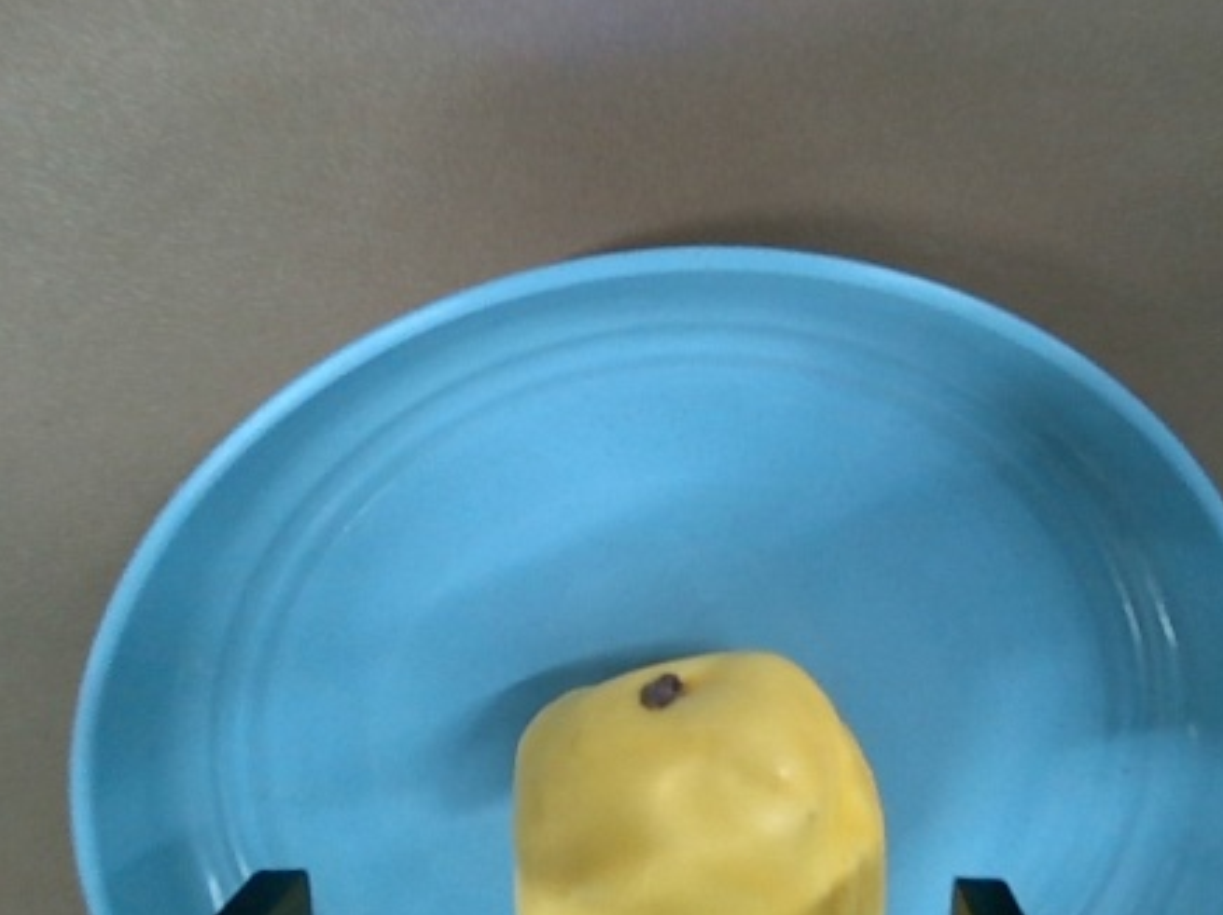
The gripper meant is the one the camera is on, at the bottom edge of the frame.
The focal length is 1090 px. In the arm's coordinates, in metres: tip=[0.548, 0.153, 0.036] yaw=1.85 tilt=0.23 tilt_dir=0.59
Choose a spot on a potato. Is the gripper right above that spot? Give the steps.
Potato: at (701, 891)
Spot straight below the gripper: (640, 899)
Error right in the picture: about 0.009 m
Error up in the picture: about 0.009 m
Picture right, in the arm's axes = (cos(yaw), sin(yaw)) = (cos(1.85), sin(1.85)) = (-0.276, 0.961)
Picture up, in the arm's axes = (-sin(yaw), cos(yaw)) = (-0.961, -0.276)
Move = error right * picture right + error up * picture up = 0.009 * (-0.276, 0.961) + 0.009 * (-0.961, -0.276) = (-0.011, 0.006) m
New position = tip + move = (0.548, 0.153) + (-0.011, 0.006) = (0.537, 0.159) m
Length of the move = sqrt((-0.011)^2 + 0.006^2) = 0.013 m
Lined up (within 0.02 m)? 0.013 < 0.02, so yes
